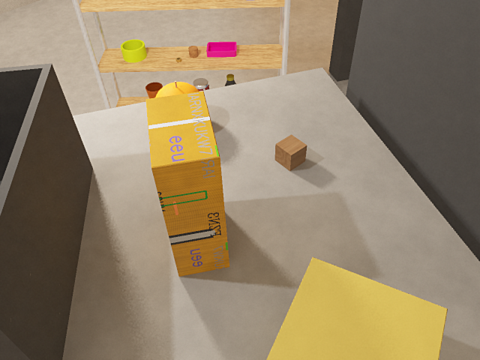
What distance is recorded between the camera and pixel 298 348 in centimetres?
33.7

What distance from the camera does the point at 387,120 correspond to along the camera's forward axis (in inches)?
28.77

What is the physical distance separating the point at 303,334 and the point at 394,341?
0.072 m

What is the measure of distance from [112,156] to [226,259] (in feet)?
0.853

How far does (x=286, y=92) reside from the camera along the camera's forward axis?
2.385 ft

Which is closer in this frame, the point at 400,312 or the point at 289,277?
the point at 400,312

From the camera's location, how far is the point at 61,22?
2.960 metres

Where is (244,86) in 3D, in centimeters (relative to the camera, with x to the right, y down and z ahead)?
(0.9, -16.3, 74.3)

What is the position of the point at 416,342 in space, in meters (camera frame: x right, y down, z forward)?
(0.140, 0.129, 0.338)

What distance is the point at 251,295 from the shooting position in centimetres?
46.6

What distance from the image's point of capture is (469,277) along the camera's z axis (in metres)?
0.474

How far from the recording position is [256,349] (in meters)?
0.425

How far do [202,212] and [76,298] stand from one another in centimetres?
18.4

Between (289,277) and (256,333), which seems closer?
(256,333)

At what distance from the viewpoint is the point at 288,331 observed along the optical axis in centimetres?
34.7

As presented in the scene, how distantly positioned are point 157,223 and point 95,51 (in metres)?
2.432

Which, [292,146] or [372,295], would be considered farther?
[292,146]
